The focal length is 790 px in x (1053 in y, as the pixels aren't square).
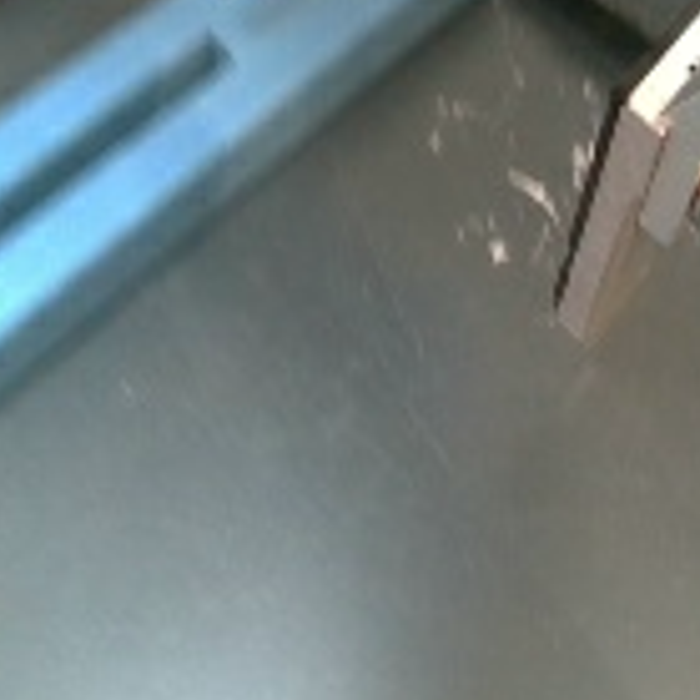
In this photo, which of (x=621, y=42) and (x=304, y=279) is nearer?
(x=304, y=279)

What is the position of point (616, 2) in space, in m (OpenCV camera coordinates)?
(0.065, -0.063, 0.186)

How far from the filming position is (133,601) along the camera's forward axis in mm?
145

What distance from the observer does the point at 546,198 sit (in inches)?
7.04

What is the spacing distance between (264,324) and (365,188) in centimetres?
3.5

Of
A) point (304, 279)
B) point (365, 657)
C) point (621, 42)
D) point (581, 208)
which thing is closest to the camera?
point (581, 208)

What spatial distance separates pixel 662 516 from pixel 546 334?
35 mm

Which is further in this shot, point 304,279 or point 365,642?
point 304,279

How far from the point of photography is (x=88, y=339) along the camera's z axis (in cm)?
16.7

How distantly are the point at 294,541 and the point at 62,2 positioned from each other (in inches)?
5.16

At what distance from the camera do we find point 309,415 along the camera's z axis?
0.159 m

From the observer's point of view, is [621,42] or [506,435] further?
[621,42]

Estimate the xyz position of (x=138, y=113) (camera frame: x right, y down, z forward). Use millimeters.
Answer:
(-49, -41, 180)

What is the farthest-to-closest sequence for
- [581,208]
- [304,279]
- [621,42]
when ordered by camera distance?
[621,42], [304,279], [581,208]

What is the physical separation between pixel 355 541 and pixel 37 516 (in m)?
0.060

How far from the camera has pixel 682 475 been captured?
0.501 feet

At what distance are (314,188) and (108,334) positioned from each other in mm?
52

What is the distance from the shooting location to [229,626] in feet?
0.471

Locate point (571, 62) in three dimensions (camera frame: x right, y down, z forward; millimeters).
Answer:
(56, -55, 195)

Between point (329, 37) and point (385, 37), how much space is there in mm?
15

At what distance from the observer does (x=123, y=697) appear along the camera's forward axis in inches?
5.49

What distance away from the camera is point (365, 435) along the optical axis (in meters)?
0.157

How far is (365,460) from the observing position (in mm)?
155
